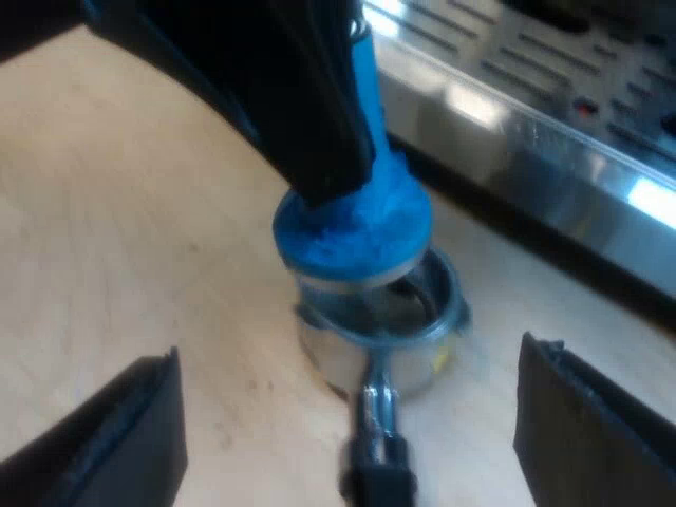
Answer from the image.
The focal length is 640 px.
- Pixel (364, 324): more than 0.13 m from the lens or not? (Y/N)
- Y
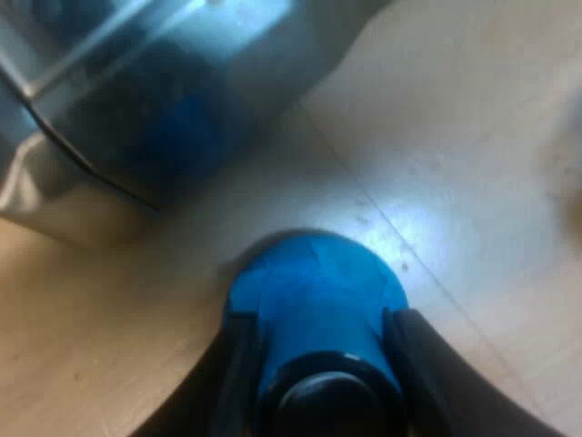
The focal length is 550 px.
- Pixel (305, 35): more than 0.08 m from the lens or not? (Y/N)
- Y
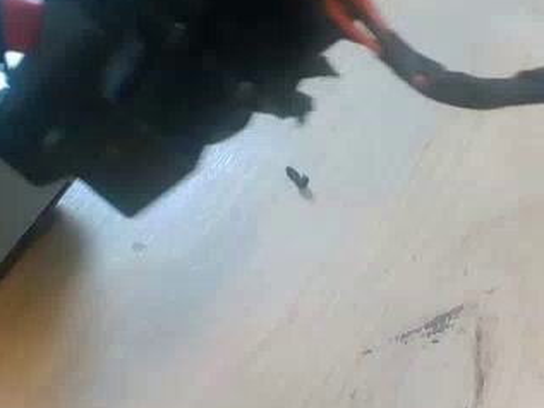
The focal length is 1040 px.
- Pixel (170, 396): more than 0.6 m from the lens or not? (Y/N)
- N
